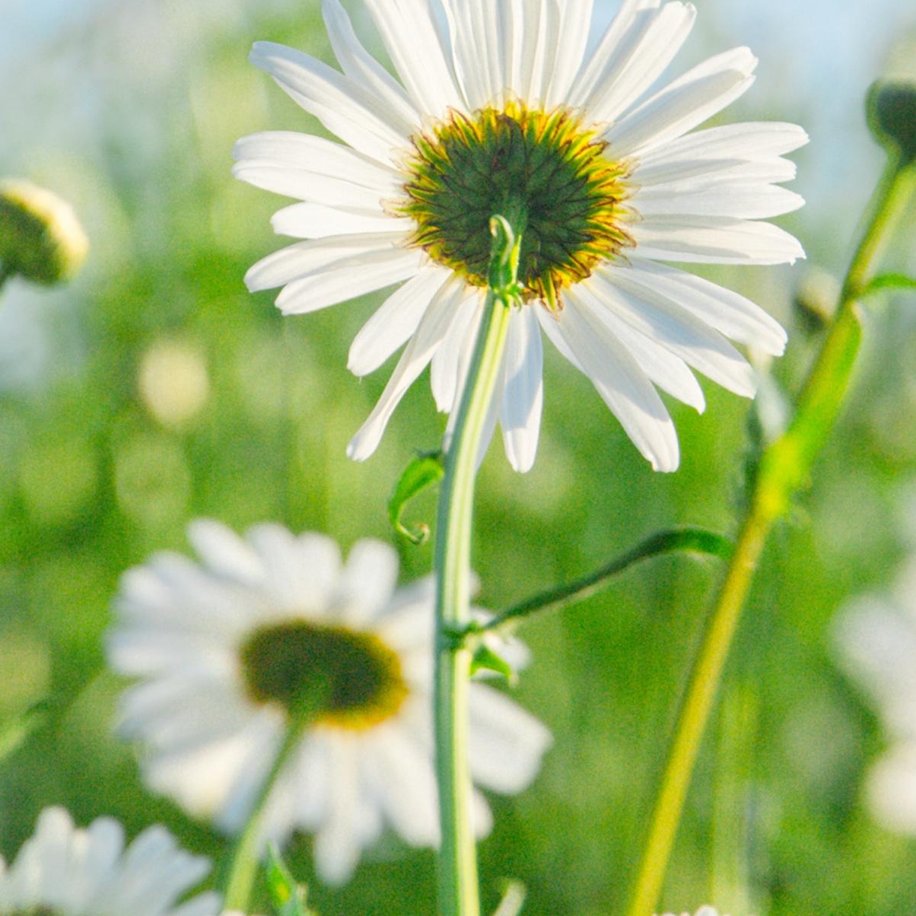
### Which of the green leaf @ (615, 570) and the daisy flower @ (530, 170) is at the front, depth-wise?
green leaf

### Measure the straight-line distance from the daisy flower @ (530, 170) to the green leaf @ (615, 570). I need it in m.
0.055

